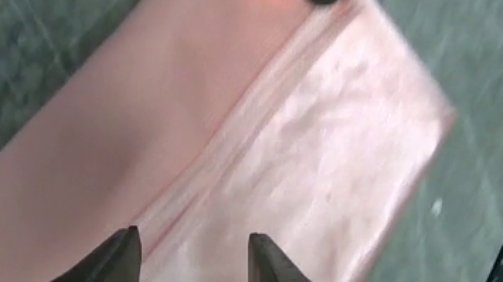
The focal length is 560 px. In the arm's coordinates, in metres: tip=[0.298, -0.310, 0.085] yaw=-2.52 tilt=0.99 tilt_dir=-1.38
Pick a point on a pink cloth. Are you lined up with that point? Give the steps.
Pink cloth: pixel (241, 109)
Where the gripper would land if it went straight down: (98, 220)
Offset right in the image ~ 0.061 m
Offset up in the image ~ 0.045 m
Image right, in the arm's axes = (cos(yaw), sin(yaw)) = (cos(-2.52), sin(-2.52)) = (-0.813, -0.582)
Image up, in the arm's axes = (-sin(yaw), cos(yaw)) = (0.582, -0.813)
Move = offset right * image right + offset up * image up = 0.061 * (-0.813, -0.582) + 0.045 * (0.582, -0.813) = (-0.023, -0.072) m
New position = tip + move = (0.298, -0.310) + (-0.023, -0.072) = (0.275, -0.382) m
Distance to move = sqrt((-0.023)**2 + (-0.072)**2) = 0.076 m
Lined up (within 0.02 m)? 0.076 >= 0.02, so no
